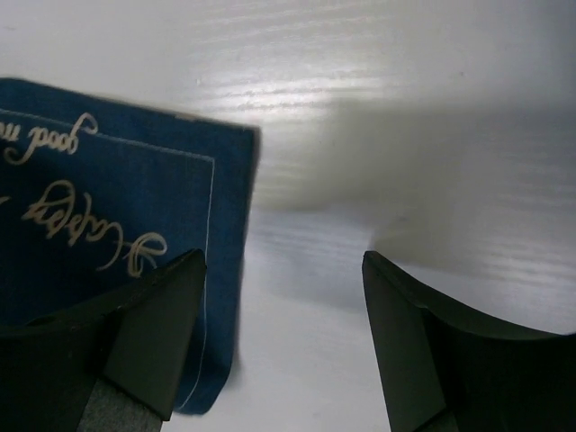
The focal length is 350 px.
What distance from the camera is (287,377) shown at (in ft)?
0.65

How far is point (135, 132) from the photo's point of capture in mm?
169

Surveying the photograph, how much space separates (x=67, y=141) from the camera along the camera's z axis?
0.605 ft

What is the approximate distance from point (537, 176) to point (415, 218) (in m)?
0.04

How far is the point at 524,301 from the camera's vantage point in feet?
0.45

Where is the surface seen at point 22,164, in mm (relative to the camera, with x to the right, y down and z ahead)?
(-152, -27, 193)

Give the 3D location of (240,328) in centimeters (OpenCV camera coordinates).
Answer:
(-3.1, 6.4, 19.5)

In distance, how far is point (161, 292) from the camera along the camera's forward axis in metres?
0.10

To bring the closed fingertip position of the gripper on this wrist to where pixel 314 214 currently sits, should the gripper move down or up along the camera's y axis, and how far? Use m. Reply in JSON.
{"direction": "up", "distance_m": 0.019}

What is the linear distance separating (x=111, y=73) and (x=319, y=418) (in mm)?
212

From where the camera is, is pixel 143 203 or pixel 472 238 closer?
pixel 472 238

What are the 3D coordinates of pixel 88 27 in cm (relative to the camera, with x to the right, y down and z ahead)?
(-9.3, -8.4, 15.7)

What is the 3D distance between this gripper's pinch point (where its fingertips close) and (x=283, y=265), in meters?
0.02

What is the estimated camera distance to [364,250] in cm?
15.1

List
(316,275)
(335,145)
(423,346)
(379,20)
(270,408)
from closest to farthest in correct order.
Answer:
(423,346)
(379,20)
(335,145)
(316,275)
(270,408)

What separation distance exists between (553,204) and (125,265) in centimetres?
20.4

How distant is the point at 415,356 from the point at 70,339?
74 millimetres

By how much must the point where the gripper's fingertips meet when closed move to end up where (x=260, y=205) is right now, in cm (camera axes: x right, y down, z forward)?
(-1.0, -2.3, 1.2)

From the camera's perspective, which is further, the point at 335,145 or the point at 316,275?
the point at 316,275

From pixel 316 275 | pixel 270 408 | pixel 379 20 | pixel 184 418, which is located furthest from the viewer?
pixel 184 418

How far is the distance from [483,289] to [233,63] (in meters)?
0.13

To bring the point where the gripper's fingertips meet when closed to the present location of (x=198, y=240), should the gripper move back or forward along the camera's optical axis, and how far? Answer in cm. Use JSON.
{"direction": "forward", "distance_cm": 3.0}

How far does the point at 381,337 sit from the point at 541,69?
99 millimetres

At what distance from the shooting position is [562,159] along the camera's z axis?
4.50 inches

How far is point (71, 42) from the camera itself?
16.4cm

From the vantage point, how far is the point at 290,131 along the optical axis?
14.3cm

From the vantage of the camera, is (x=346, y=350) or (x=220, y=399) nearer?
(x=346, y=350)
